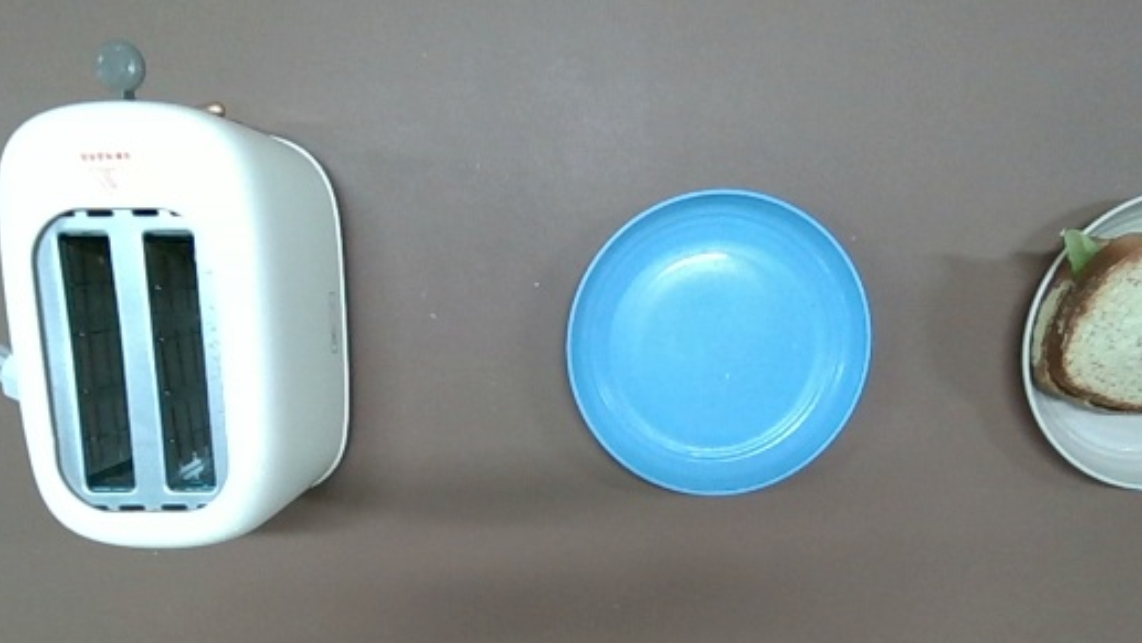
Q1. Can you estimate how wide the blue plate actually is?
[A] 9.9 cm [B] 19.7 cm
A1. [B] 19.7 cm

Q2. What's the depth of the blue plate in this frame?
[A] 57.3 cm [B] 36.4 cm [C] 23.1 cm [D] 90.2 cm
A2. [A] 57.3 cm

